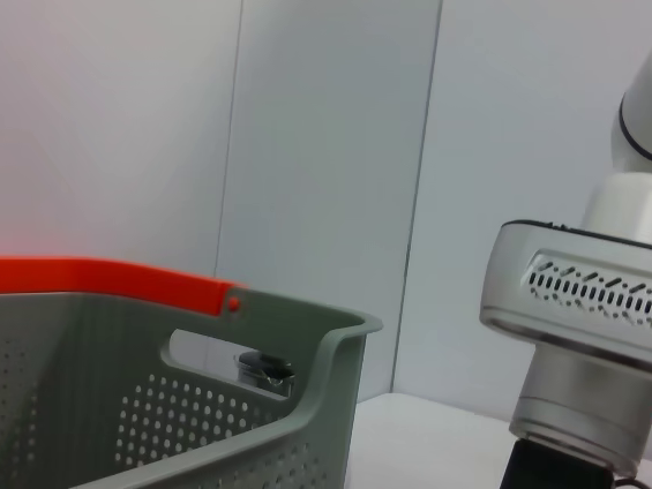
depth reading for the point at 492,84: 904 mm.
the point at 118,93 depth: 514 mm.
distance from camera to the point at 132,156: 532 mm.
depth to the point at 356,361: 349 mm.
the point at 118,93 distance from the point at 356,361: 288 mm.
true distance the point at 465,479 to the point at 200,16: 486 mm.
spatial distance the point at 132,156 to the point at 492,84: 533 mm.
